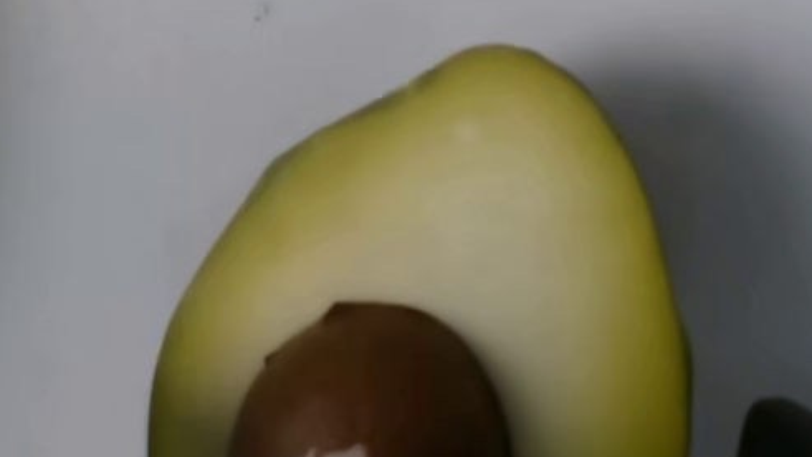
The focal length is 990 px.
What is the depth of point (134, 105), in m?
0.15
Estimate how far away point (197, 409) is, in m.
0.12
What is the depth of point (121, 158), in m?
0.15
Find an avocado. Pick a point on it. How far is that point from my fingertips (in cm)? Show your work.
Where the fingertips would meet: at (338, 440), depth ~ 12.0 cm
Avocado: at (435, 343), depth ~ 10.5 cm
Ahead = object depth - fingertip depth = 10.5 - 12.0 = -1.5 cm
Right of the fingertips ~ 1.0 cm
Down from the fingertips ~ -1.4 cm
Distance = sqrt(ahead**2 + right**2 + down**2) = sqrt((-1.5)**2 + 1.0**2 + (-1.4)**2) = 2.3 cm
